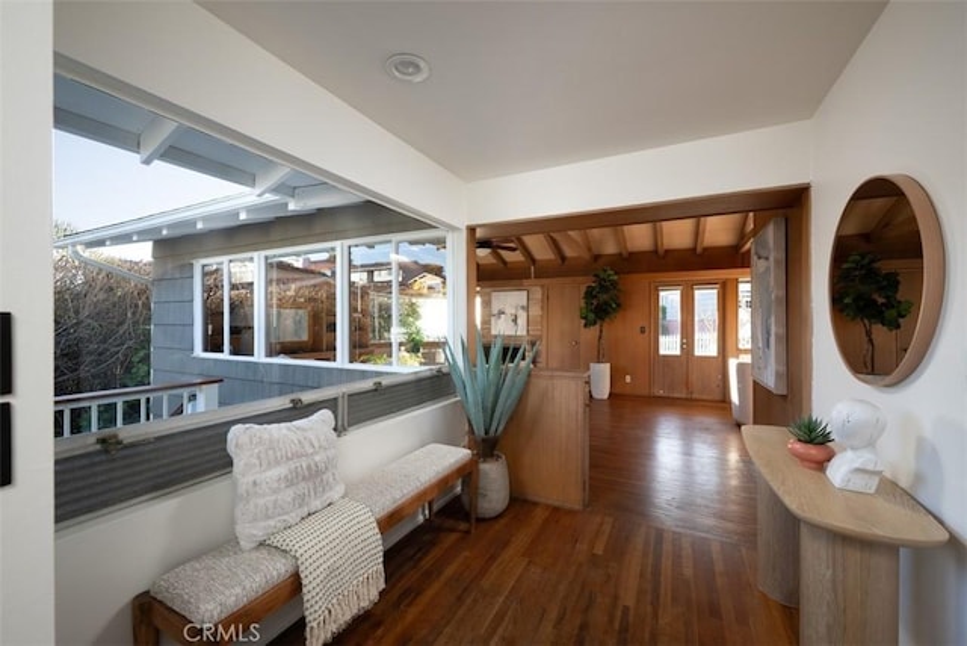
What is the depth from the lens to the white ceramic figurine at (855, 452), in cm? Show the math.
Edge pixels: (859, 399), (853, 491)
Physical size across the line of sight ≈ 32.1 cm
Size in the image = sqrt((859 - 853)^2 + (491 - 399)^2) = 92 px
Focal length ≈ 380 px
Depth = focal length * physical size / size in the image = 380 * 32.1 / 92 = 132.6 cm
